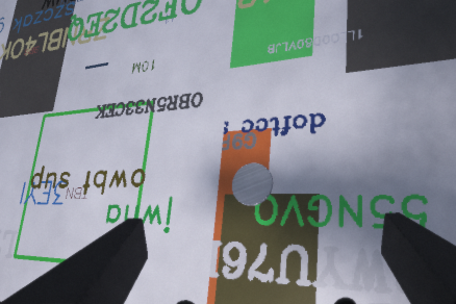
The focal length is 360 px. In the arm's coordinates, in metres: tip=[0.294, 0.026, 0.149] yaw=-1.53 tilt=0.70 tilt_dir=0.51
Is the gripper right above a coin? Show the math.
Coin: pixel (252, 184)
Spot straight below the gripper: (303, 247)
Error right in the image: about -0.027 m
Error up in the image: about 0.035 m
Image right, in the arm's axes = (cos(yaw), sin(yaw)) = (cos(-1.53), sin(-1.53)) = (0.041, -0.999)
Image up, in the arm's axes = (-sin(yaw), cos(yaw)) = (0.999, 0.041)
Move = error right * image right + error up * image up = -0.027 * (0.041, -0.999) + 0.035 * (0.999, 0.041) = (0.034, 0.028) m
New position = tip + move = (0.294, 0.026) + (0.034, 0.028) = (0.328, 0.054) m
Length of the move = sqrt(0.034^2 + 0.028^2) = 0.044 m
Lined up (within 0.02 m)? 0.044 >= 0.02, so no
